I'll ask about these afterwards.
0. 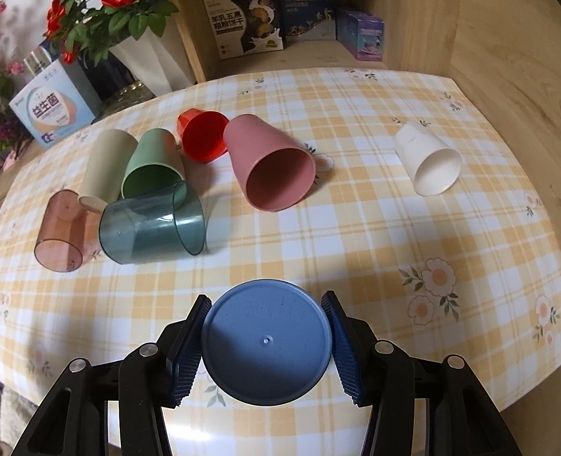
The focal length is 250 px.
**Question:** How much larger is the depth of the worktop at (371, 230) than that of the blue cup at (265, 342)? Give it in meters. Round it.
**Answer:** Just about 0.15 m.

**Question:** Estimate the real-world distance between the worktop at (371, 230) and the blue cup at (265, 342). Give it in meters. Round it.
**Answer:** Roughly 0.18 m.

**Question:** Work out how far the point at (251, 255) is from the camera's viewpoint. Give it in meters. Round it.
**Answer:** 0.24 m.

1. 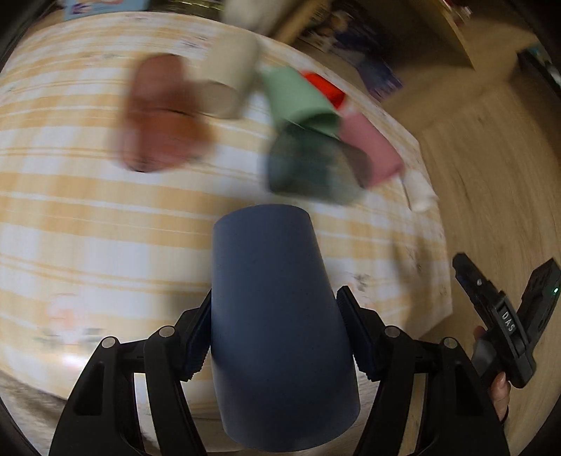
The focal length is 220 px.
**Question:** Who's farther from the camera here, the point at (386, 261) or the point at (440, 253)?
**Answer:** The point at (440, 253) is the more distant one.

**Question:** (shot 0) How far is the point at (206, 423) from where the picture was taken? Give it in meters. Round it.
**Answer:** Approximately 0.16 m.

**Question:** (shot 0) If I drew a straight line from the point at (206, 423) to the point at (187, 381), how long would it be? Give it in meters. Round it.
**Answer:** They're about 0.14 m apart.

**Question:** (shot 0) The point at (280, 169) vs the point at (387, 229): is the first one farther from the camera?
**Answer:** Yep

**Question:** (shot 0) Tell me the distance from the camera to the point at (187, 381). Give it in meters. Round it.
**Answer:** The camera is 0.07 m from the point at (187, 381).

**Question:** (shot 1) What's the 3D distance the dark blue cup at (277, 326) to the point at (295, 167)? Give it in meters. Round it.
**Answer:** Just about 0.12 m.

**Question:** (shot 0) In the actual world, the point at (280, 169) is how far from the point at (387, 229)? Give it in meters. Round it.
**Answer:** Roughly 0.13 m in a straight line.

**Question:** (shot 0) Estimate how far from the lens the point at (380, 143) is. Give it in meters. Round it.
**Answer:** 0.30 m, roughly.

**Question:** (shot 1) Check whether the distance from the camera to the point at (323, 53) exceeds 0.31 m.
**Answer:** Yep

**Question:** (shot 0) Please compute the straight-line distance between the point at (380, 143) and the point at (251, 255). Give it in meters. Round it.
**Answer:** They're about 0.22 m apart.

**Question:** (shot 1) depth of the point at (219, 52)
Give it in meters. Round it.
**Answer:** The point at (219, 52) sits about 0.16 m away.

